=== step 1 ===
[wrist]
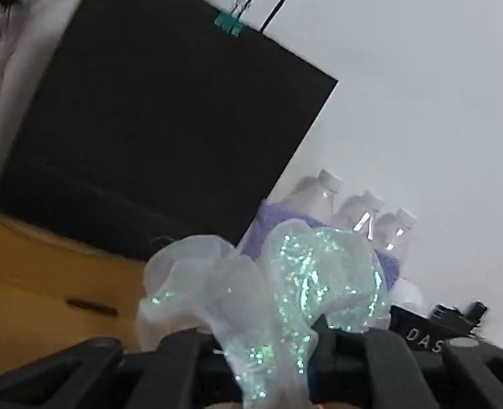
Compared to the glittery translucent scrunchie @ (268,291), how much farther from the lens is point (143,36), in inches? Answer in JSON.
{"value_in": 11.7}

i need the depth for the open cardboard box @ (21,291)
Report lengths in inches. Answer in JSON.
{"value_in": 17.6}

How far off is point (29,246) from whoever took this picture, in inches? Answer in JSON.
{"value_in": 17.0}

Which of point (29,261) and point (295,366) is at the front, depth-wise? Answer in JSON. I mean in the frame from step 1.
{"value": "point (295,366)"}

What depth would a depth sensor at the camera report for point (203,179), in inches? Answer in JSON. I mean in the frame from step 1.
{"value_in": 19.0}

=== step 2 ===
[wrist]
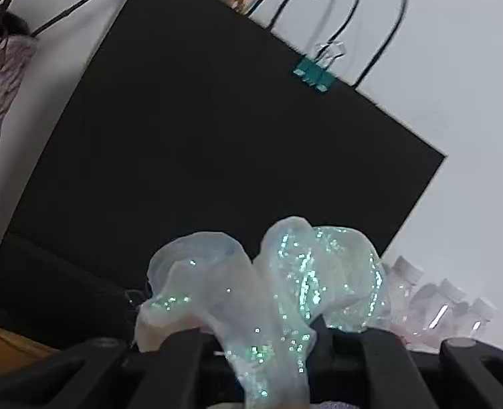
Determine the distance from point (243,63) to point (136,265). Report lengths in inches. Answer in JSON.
{"value_in": 5.9}

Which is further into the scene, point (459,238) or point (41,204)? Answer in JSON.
{"value": "point (459,238)"}

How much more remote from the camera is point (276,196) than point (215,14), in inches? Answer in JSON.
{"value_in": 1.8}

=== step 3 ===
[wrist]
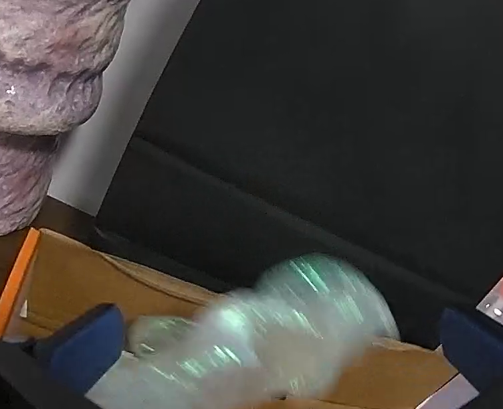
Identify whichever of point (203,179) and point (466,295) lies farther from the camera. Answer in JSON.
{"value": "point (466,295)"}

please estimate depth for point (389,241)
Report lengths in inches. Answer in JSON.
{"value_in": 11.5}

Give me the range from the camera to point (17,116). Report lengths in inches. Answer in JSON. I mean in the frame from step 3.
{"value_in": 10.0}

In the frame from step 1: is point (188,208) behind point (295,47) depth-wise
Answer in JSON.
{"value": false}

